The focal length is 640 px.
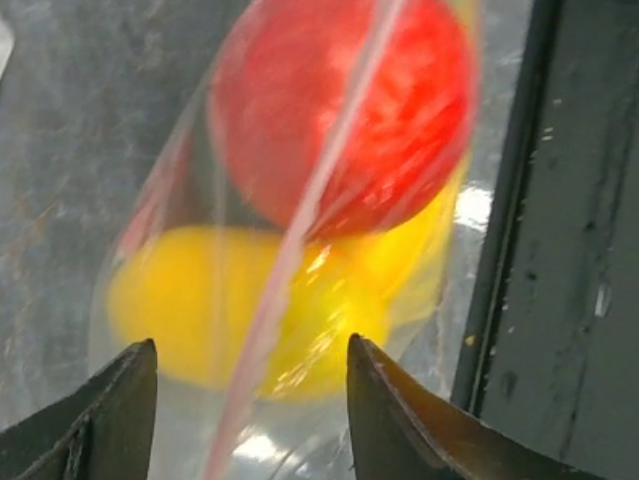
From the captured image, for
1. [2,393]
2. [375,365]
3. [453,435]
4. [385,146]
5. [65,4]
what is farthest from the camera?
[65,4]

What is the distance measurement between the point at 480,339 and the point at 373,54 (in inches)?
11.96

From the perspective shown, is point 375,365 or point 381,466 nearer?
point 381,466

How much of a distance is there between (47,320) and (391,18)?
332mm

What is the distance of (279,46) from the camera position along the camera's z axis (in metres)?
0.175

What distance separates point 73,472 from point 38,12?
17.04 inches

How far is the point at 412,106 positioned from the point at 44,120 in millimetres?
333

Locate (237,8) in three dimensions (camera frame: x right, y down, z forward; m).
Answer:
(-0.057, -0.158, 0.440)

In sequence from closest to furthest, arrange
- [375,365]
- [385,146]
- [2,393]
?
[375,365], [385,146], [2,393]

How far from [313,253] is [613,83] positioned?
1.157 ft

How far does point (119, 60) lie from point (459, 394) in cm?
32.2

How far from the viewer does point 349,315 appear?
7.15 inches

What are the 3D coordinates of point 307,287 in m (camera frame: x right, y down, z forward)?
(-0.004, 0.014, 0.179)

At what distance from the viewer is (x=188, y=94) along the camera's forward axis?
43.2 cm

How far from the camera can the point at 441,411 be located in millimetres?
108

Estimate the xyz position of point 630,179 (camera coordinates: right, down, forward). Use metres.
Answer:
(0.205, -0.040, 0.444)

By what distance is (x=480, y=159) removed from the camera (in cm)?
44.1

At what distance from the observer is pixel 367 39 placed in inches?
6.63

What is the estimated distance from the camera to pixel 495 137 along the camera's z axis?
1.454ft

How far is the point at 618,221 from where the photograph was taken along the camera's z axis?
0.441 meters

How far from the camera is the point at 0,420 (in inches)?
15.73

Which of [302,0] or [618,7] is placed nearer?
[302,0]

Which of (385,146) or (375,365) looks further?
(385,146)
